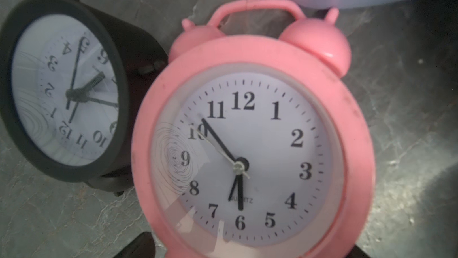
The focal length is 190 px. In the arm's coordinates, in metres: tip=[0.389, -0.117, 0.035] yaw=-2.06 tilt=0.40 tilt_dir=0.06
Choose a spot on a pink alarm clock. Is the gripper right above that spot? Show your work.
Pink alarm clock: at (252, 153)
Spot straight below the gripper: (242, 238)
Error right in the picture ≈ 0.006 m
Error up in the picture ≈ 0.042 m
Picture right, in the arm's axes = (cos(yaw), sin(yaw)) = (cos(-2.06), sin(-2.06)) = (-0.470, -0.883)
Picture up, in the arm's axes = (-sin(yaw), cos(yaw)) = (0.883, -0.470)
Move = error right × picture right + error up × picture up = 0.006 × (-0.470, -0.883) + 0.042 × (0.883, -0.470) = (0.034, -0.025) m
Goal = tip + move = (0.389, -0.117) + (0.034, -0.025) = (0.423, -0.142) m
Distance to move = √(0.034² + (-0.025)²) = 0.042 m
Lined up (within 0.02 m)? 0.042 ≥ 0.02, so no
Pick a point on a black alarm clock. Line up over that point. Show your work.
Black alarm clock: at (78, 64)
Spot straight below the gripper: (242, 238)
Error right in the picture ≈ -0.085 m
Error up in the picture ≈ 0.081 m
Picture right, in the arm's axes = (cos(yaw), sin(yaw)) = (cos(-2.06), sin(-2.06)) = (-0.470, -0.883)
Picture up, in the arm's axes = (-sin(yaw), cos(yaw)) = (0.883, -0.470)
Move = error right × picture right + error up × picture up = -0.085 × (-0.470, -0.883) + 0.081 × (0.883, -0.470) = (0.111, 0.037) m
Goal = tip + move = (0.389, -0.117) + (0.111, 0.037) = (0.500, -0.080) m
Distance to move = √(0.111² + 0.037²) = 0.117 m
Lined up before the move (within 0.02 m)? 0.117 ≥ 0.02, so no
